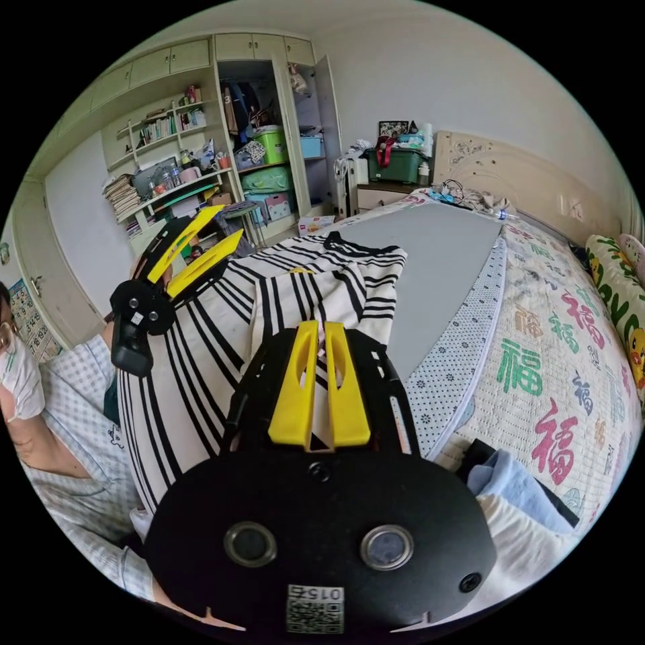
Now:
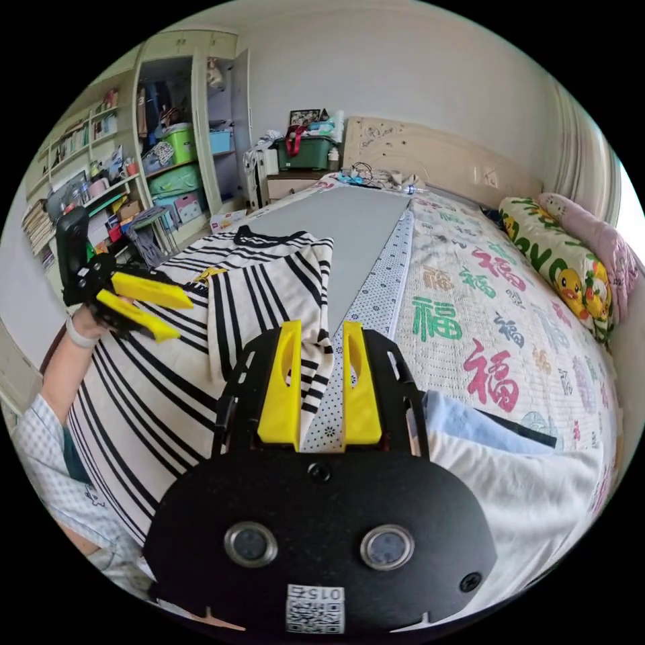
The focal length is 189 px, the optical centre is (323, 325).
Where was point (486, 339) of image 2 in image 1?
[561, 401]
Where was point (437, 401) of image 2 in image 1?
[506, 464]
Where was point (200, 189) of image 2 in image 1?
[291, 191]
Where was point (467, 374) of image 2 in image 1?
[536, 437]
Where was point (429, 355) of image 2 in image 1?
[507, 408]
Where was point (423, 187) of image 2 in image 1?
[514, 213]
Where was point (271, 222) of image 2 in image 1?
[361, 231]
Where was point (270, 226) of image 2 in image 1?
[360, 235]
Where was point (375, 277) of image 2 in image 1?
[468, 310]
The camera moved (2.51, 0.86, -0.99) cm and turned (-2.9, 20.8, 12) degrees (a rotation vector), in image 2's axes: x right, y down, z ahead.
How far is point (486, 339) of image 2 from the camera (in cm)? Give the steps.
In image 1: (561, 401)
Lens distortion: too large to triangulate
Depth by eye ~ 25.3 cm
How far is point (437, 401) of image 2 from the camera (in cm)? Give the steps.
In image 1: (506, 464)
Lens distortion: too large to triangulate
Depth by eye ~ 15.3 cm
